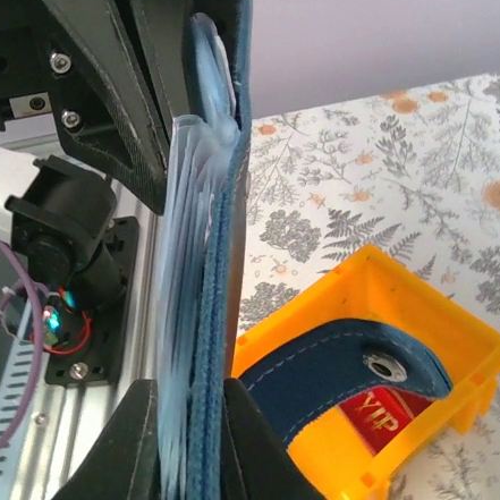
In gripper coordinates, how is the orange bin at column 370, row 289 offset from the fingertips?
0.135 meters right, then 0.128 meters down, then 0.251 meters forward.

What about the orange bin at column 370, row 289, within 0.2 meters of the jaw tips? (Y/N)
N.

